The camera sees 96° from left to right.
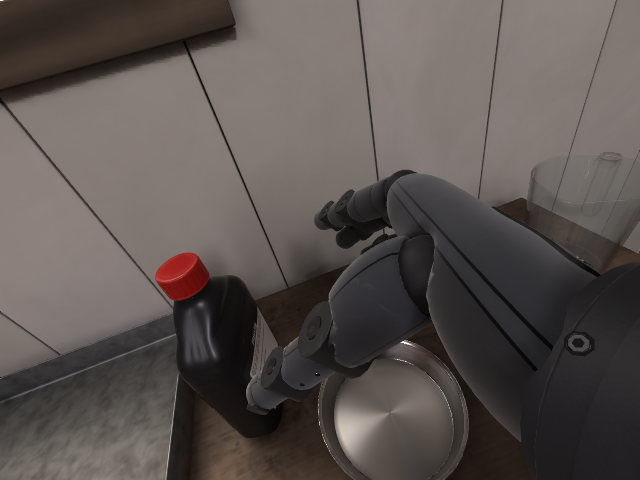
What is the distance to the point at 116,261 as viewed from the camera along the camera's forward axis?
43.2 cm

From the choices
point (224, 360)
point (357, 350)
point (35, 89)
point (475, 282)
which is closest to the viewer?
point (475, 282)

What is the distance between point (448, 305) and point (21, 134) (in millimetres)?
464

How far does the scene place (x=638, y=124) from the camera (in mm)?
600

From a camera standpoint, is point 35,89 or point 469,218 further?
point 35,89

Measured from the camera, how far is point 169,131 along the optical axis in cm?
36.2

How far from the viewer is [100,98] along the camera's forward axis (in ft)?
1.066

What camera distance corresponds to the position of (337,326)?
97 mm

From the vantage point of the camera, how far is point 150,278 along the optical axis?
1.519ft

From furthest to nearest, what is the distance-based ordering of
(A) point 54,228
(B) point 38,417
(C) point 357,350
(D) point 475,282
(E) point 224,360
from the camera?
(B) point 38,417 > (A) point 54,228 > (E) point 224,360 > (C) point 357,350 > (D) point 475,282

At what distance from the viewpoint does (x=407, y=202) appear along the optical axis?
4.14 inches

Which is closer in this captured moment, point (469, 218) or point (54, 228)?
point (469, 218)

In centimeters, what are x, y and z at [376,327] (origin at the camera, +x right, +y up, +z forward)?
(1.8, -2.7, 8.9)

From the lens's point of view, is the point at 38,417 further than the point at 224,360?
Yes

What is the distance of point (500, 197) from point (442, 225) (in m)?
0.621

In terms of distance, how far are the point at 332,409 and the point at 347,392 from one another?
0.026 m

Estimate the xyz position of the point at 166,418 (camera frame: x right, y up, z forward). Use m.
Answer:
(-0.202, -0.235, 0.378)

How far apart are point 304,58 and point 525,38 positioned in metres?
0.343

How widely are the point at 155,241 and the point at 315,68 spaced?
1.101 ft

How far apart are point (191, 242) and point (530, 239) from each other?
0.457 metres

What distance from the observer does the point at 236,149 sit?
15.60 inches

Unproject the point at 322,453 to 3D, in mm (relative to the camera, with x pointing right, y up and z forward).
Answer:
(3, -231, 311)

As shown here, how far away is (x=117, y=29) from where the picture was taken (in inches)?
11.21
